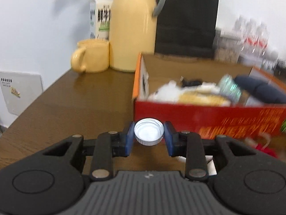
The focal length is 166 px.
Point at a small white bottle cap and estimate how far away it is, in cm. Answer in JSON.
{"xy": [148, 130], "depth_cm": 13.5}
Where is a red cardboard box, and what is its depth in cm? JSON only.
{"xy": [217, 119], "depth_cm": 20.3}
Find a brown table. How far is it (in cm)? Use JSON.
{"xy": [80, 105], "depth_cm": 29.6}
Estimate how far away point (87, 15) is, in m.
0.651
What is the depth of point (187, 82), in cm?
38.8
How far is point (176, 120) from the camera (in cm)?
20.1
